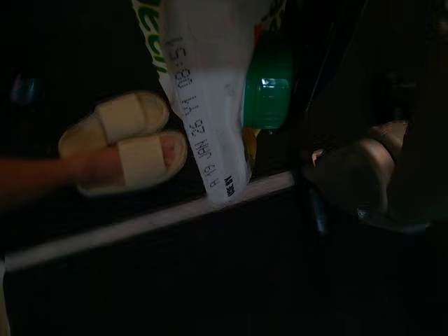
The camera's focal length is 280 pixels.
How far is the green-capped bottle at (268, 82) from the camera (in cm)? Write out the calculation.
Real size ≈ 2.7 cm
Endpoints: (261, 129), (277, 32)
Apparent size = √((277 - 261)² + (129 - 32)²) = 98 px
Distance = focal length × real size / apparent size = 280 × 2.7 / 98 = 7.7 cm
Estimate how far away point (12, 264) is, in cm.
54.6
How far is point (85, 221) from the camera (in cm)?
53.9
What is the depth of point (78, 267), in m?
0.550
